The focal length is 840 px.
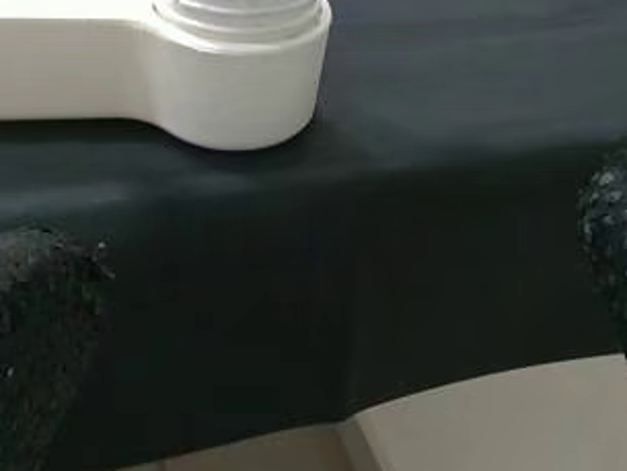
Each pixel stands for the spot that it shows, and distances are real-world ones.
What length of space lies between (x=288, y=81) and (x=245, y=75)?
0.045 feet

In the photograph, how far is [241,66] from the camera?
0.228m

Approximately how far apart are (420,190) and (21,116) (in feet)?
0.388

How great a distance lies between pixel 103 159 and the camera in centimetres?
23.5

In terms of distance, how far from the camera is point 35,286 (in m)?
0.082

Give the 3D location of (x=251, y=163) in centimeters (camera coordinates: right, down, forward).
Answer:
(-1.8, -2.1, 24.2)

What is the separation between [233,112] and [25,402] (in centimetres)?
16.5

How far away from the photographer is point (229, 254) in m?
0.229

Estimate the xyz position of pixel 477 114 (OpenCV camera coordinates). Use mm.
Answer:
(55, -41, 279)

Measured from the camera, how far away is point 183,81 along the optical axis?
0.232 metres

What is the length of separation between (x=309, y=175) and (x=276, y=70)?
0.103 feet

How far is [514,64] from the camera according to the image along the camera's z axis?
312 millimetres

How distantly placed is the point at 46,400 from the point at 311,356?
0.176m

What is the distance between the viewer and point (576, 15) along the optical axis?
356 mm

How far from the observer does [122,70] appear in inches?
9.35

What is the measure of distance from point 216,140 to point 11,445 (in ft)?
0.563

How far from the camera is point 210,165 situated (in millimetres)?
240

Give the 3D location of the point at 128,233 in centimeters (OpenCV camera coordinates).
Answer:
(-4.8, -0.1, 21.9)
